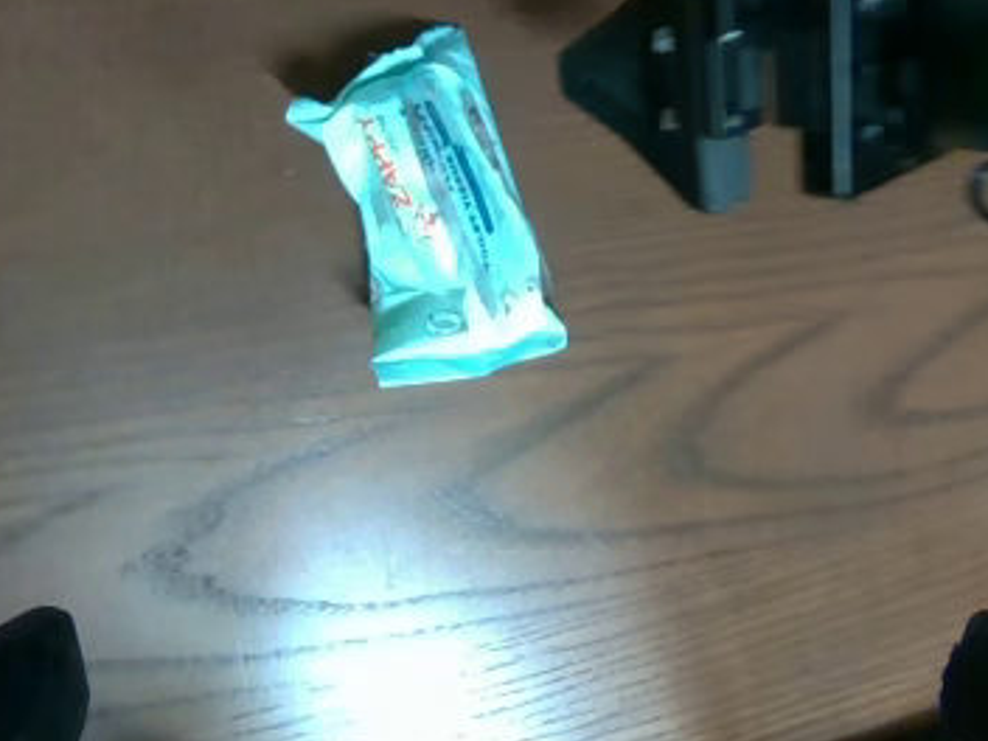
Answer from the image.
**Question:** how far left right up down to get on the teal packet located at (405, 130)
Reply in plain English.
**Answer:** Move the gripper 34 mm left and 2 mm up.

**Question:** The teal packet: still ahead of the fingertips after they advance 380 mm in the direction they face? Answer yes or no.
**Answer:** no

